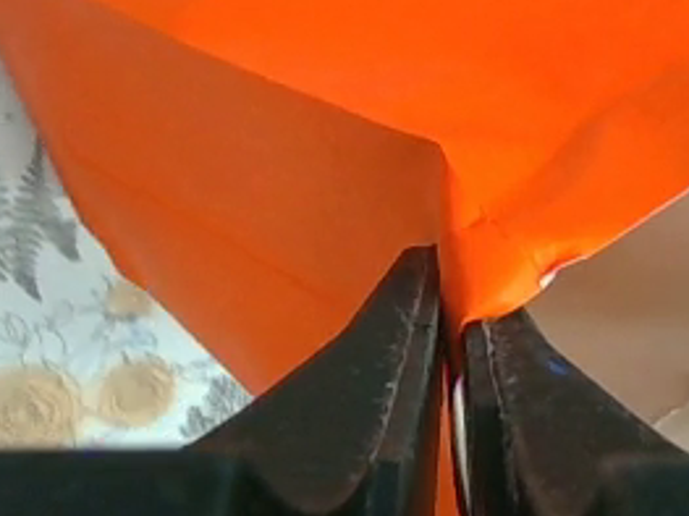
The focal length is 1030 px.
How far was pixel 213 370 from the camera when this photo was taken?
42.7 centimetres

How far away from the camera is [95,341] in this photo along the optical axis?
0.40 meters

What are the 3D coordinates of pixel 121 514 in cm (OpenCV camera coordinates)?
(-0.7, 0.8, 3.6)

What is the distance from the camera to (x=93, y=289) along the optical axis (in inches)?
15.62

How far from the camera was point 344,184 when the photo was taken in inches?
6.26

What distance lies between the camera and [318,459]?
0.08m

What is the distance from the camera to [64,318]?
39.6 cm

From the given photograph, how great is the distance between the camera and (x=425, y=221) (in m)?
0.14

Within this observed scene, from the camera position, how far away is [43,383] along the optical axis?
1.312 feet

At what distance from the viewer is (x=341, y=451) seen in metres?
0.08

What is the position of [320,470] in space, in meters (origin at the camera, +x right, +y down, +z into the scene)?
(-0.001, 0.015, 0.075)

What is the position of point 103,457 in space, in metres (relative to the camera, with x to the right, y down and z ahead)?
(-0.008, 0.006, 0.035)
